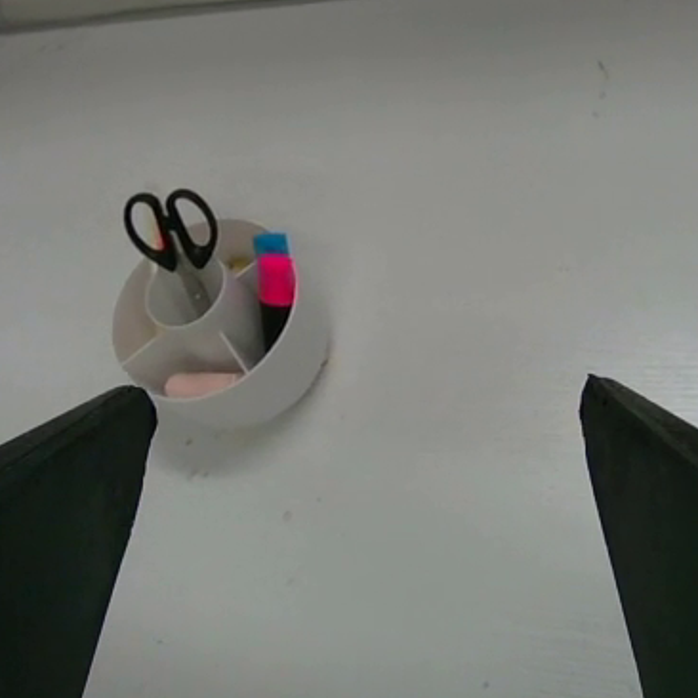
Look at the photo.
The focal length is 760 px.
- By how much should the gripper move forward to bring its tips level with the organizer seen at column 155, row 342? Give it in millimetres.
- Approx. 241 mm.
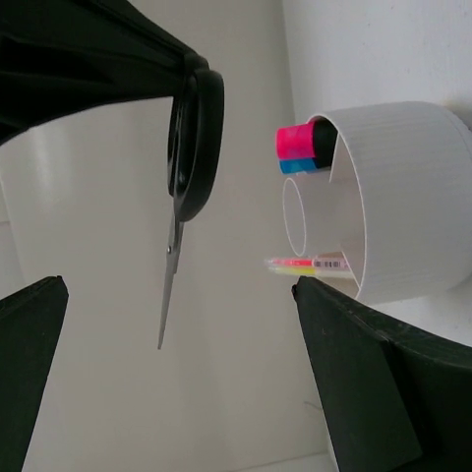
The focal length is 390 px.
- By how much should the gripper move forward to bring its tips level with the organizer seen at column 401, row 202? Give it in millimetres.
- Approx. 75 mm.
